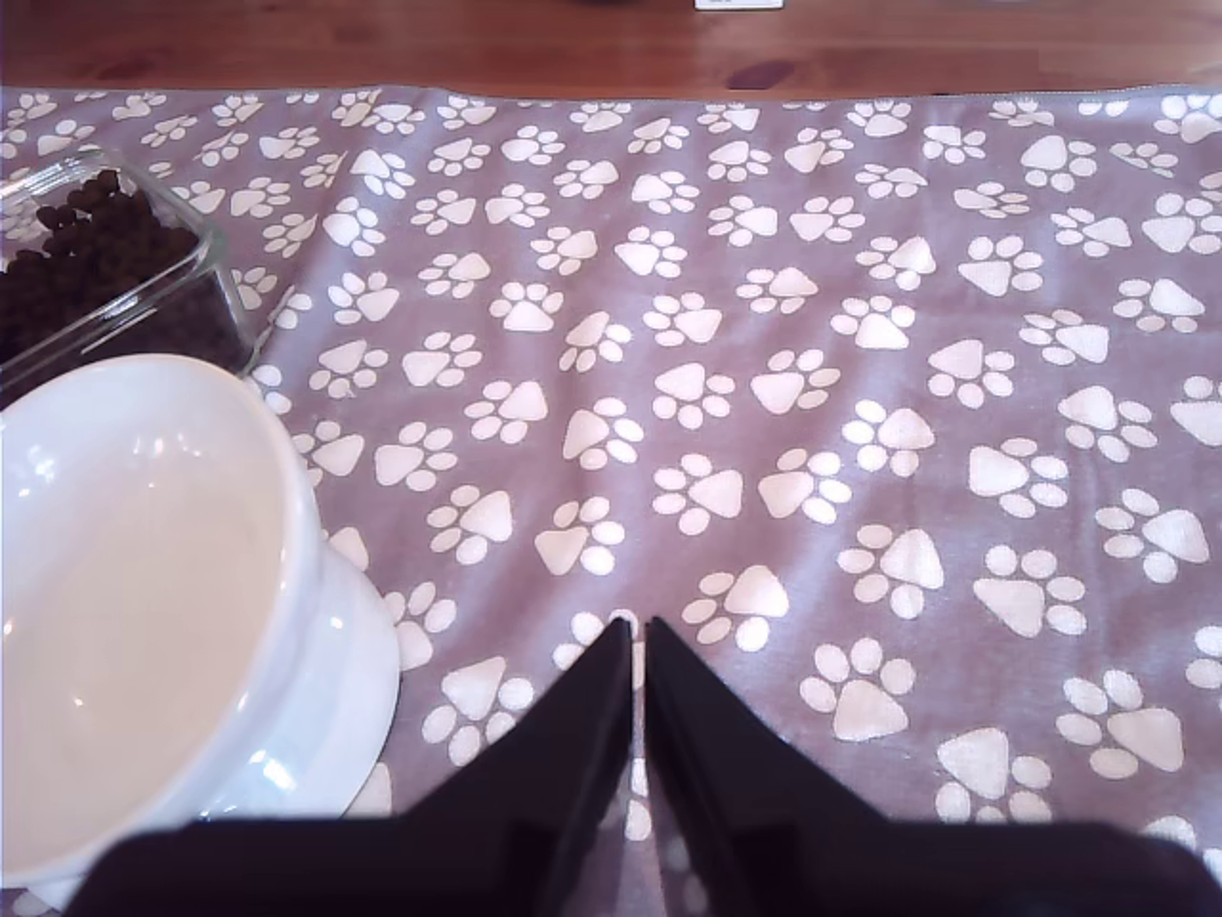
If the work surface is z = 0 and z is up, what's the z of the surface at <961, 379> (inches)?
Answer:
0.0
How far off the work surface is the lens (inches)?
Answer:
9.3
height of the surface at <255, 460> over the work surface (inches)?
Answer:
3.0
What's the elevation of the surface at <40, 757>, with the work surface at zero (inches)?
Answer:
1.7
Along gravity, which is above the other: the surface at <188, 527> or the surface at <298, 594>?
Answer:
surface at <298, 594>
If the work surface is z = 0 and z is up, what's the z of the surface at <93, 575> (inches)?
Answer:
1.7
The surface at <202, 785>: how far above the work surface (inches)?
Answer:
2.4
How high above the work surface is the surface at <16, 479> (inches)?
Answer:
2.5
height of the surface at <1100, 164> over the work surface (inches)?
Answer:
0.0
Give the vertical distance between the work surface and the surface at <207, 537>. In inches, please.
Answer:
2.1
